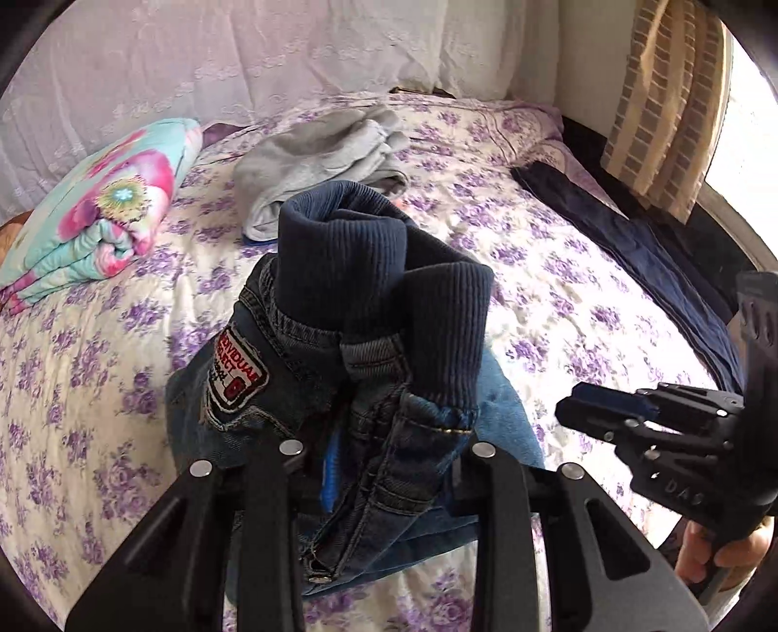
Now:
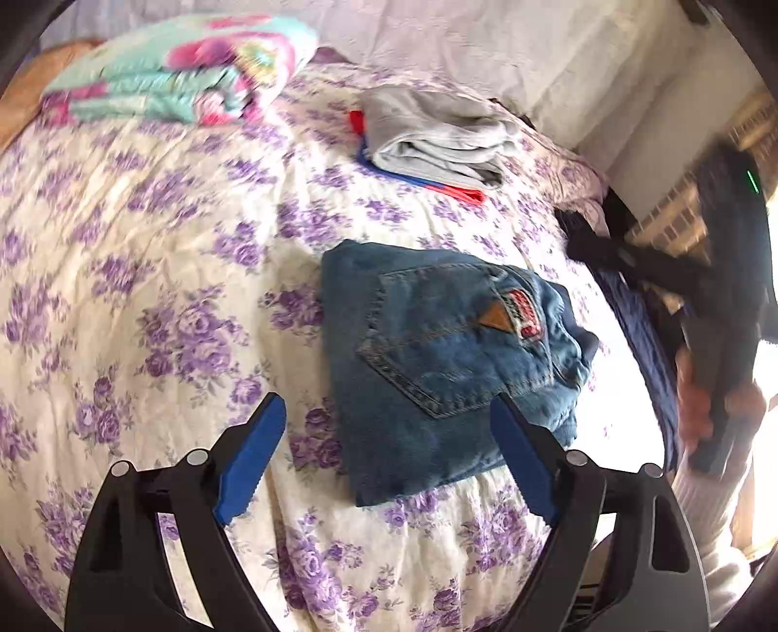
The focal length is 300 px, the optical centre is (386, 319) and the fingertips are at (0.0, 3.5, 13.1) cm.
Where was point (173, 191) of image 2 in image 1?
[93, 360]
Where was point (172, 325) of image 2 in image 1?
[107, 481]
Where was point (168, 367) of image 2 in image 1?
[112, 512]
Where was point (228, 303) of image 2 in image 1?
[137, 453]
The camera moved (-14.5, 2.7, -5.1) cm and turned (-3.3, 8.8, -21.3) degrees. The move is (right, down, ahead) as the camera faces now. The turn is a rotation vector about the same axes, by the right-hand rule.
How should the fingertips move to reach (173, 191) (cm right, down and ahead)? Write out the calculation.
Same point in image 1: (93, 360)
Lens distortion: too large to triangulate
Depth ~ 20.3 cm
Right of the camera ~ -19.4 cm
Down from the camera ~ -11.7 cm
From the fingertips = (right, down, depth) - fingertips = (-19.4, -11.7, 20.3) - (0.0, 3.5, 13.1) = (-19.4, -15.2, 7.2) cm
If I closed now, would that point be between the fingertips? no
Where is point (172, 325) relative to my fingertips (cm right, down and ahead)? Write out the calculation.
Same point in image 1: (107, 481)
Lens distortion: too large to triangulate
Depth ~ 15.3 cm
Right of the camera ~ -13.4 cm
Down from the camera ~ 0.4 cm
From the fingertips = (right, down, depth) - fingertips = (-13.4, 0.4, 15.3) - (0.0, 3.5, 13.1) = (-13.4, -3.1, 2.2) cm
If I closed now, would that point be between the fingertips? no
